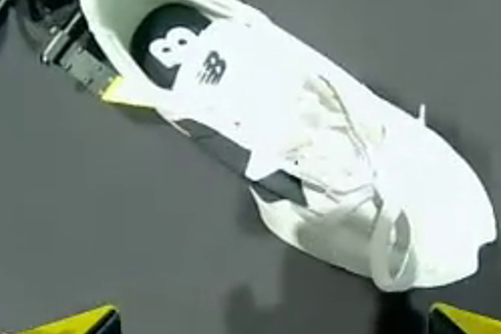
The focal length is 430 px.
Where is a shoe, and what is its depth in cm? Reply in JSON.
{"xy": [353, 180], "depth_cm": 20.4}
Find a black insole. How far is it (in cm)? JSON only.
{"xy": [159, 41], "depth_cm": 28.3}
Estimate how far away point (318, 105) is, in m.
0.210
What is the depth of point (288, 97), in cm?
21.1
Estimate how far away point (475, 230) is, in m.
0.221
